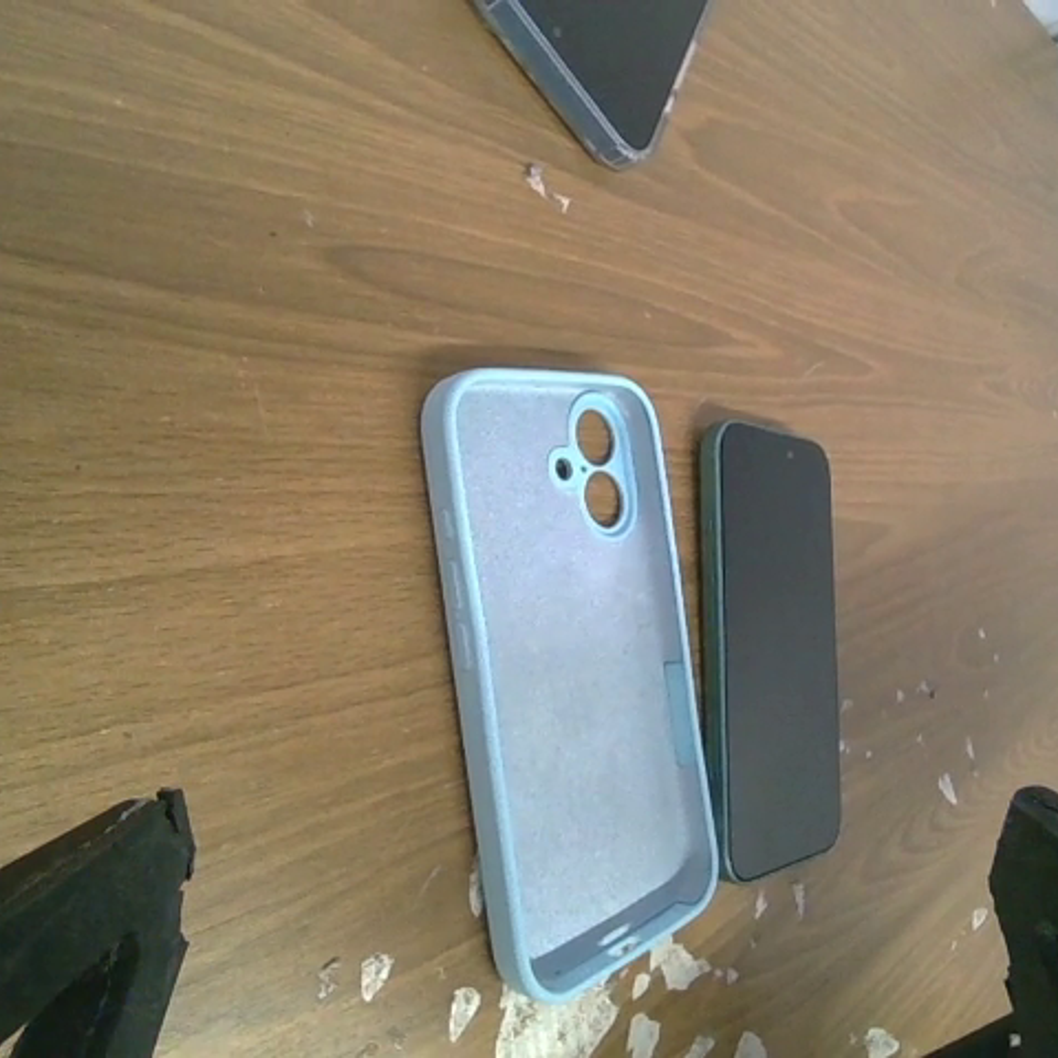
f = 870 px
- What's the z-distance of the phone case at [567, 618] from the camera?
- Estimated at 225 millimeters.
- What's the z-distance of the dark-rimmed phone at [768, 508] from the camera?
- Estimated at 291 millimeters.
